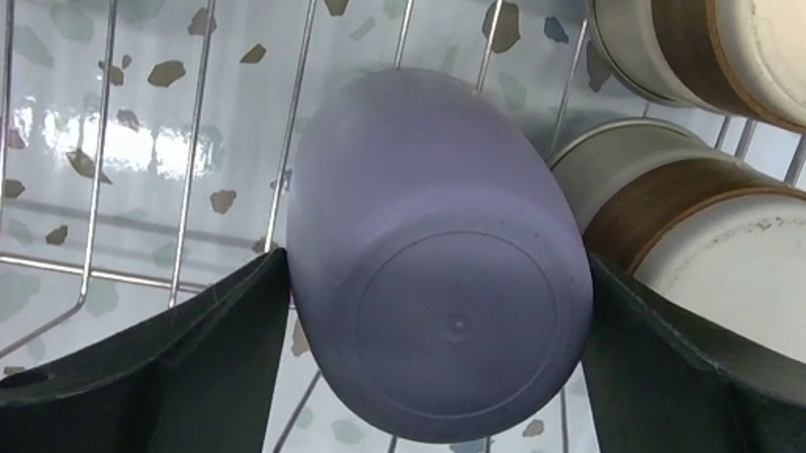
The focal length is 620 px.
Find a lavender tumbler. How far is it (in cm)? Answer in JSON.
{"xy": [439, 259], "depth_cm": 10.9}
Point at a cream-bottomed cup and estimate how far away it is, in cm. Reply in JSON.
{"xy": [748, 251], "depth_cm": 13.7}
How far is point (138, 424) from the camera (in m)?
0.075
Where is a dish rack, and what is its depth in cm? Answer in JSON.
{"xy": [129, 121], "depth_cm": 22.6}
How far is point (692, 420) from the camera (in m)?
0.079
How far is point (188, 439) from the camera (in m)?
0.090
